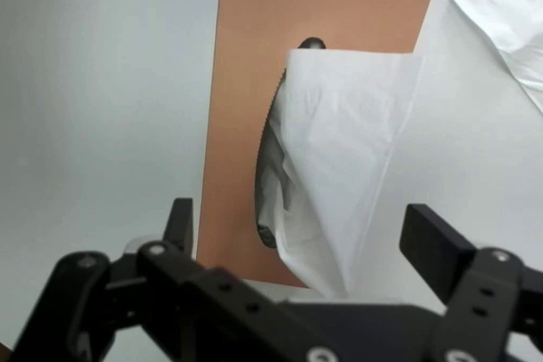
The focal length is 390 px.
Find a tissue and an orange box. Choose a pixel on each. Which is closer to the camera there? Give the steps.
Tissue: at (345, 143), depth ~ 16.6 cm
Orange box: at (242, 100), depth ~ 25.0 cm
Compare the depths: 16.6 < 25.0
Closer: tissue
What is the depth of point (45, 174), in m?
0.454
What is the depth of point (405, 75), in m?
0.157
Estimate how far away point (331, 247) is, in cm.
16.1
